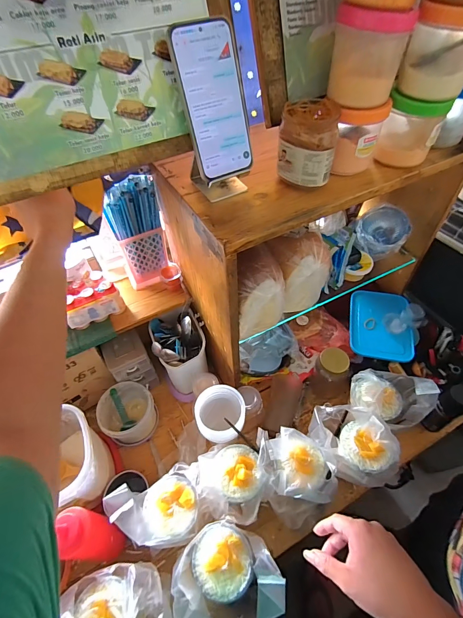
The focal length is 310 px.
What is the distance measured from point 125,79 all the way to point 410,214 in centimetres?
61.5

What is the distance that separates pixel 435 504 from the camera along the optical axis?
2.460 feet

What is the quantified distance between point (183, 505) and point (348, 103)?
0.648 meters

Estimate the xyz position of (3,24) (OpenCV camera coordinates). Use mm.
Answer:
(-220, -274, 303)

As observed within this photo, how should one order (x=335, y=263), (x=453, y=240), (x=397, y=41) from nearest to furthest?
(x=397, y=41), (x=335, y=263), (x=453, y=240)

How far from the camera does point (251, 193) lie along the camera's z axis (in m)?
0.469

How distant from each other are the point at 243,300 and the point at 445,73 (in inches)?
15.47

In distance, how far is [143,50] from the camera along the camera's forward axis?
0.360 metres

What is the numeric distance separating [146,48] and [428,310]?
0.773m

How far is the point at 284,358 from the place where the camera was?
0.762 m

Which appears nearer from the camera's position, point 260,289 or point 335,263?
point 260,289

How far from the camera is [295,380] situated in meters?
0.751

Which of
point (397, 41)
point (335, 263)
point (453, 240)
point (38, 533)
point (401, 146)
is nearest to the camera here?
point (38, 533)

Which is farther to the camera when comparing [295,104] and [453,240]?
[453,240]

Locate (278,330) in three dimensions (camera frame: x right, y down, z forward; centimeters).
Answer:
(10.6, 4.8, 71.5)

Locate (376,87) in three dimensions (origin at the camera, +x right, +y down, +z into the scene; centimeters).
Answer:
(18.9, -29.0, 41.1)

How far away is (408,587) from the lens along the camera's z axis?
1.066 feet

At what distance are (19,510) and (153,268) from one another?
1.814 ft

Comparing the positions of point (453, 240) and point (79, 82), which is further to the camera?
point (453, 240)

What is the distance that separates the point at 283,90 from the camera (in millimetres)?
432

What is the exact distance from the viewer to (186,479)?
546 millimetres

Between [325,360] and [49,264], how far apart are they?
1.840 feet

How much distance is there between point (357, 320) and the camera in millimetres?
779
